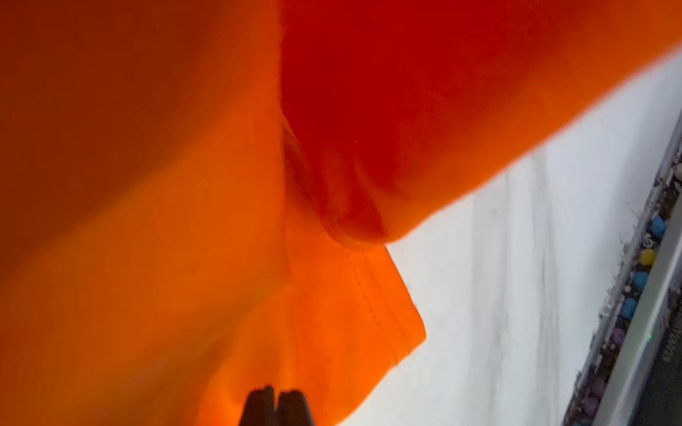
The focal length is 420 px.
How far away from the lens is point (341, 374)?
0.185 metres

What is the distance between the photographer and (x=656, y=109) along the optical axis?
27.2 cm

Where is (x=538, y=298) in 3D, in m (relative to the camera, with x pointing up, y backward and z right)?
(-0.039, -0.230, 0.097)

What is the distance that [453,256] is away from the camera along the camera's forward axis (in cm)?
21.2

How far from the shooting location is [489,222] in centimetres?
22.0

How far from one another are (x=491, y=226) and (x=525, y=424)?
90mm

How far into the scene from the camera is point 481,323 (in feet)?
0.709

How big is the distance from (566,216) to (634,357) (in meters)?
0.077

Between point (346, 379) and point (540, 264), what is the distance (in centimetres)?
11.6

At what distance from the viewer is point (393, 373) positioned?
0.197 m

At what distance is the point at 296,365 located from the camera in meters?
0.172

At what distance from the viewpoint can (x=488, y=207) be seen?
0.221 meters

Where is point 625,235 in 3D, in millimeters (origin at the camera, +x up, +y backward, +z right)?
(-10, -255, 154)

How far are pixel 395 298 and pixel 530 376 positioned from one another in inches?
3.23

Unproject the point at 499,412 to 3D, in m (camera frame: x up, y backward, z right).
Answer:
(-0.088, -0.218, 0.073)

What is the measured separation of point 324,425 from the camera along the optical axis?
0.599ft

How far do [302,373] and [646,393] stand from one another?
18.7 centimetres

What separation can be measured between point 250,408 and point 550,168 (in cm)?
20.6
